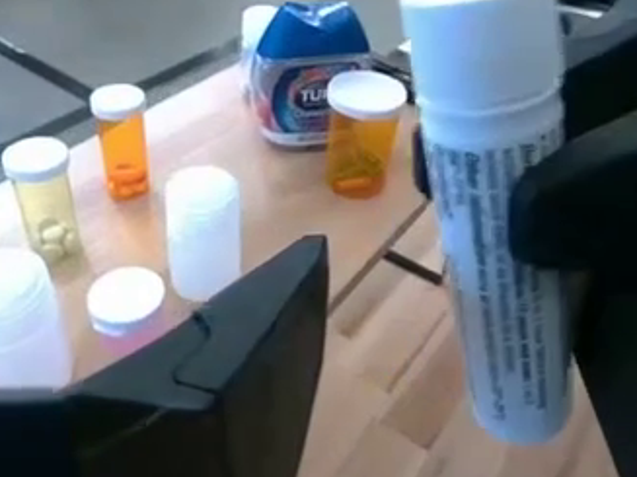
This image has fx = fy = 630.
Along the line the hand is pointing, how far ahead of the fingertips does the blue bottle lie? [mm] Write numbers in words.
Two hundred seventy-seven millimetres.

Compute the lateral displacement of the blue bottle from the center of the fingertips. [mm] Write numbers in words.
Seventy millimetres left.

